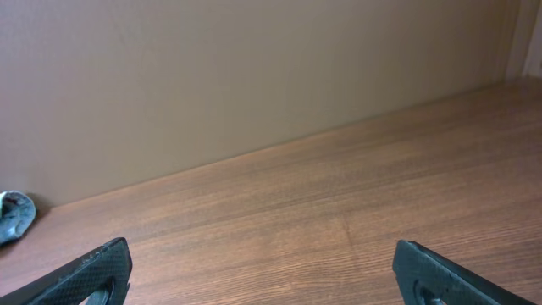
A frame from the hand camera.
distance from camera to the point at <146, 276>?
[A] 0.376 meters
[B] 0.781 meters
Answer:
A
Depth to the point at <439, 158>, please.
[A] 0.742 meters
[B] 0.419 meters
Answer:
B
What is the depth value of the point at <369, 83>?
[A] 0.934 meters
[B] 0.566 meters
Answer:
B
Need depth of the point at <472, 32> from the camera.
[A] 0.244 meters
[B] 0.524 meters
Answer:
B
